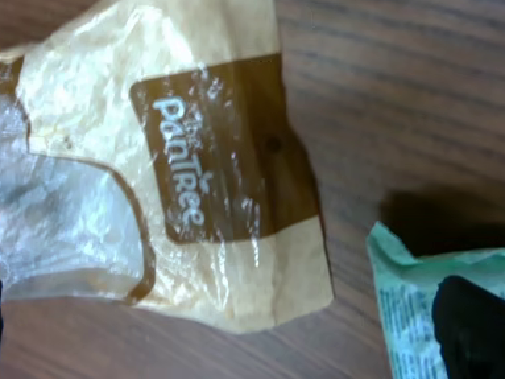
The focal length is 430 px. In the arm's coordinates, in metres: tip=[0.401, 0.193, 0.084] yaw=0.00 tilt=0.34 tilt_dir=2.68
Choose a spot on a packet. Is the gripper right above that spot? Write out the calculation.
Packet: pixel (111, 182)
Going straight down, the gripper lands at: (292, 175)
Offset right in the picture ≈ -0.074 m
Offset up in the picture ≈ -0.008 m
Picture right, in the arm's axes = (cos(yaw), sin(yaw)) = (cos(0.00), sin(0.00)) = (1.000, 0.000)
Picture up, in the arm's axes = (-sin(yaw), cos(yaw)) = (0.000, 1.000)
Move = offset right · picture right + offset up · picture up = -0.074 · (1.000, 0.000) + (-0.008) · (0.000, 1.000) = (-0.074, -0.008) m
New position = tip + move = (0.401, 0.193) + (-0.074, -0.008) = (0.327, 0.185) m
Distance to move = √((-0.074)² + (-0.008)²) = 0.074 m
Lined up (within 0.02 m)? 0.074 ≥ 0.02, so no
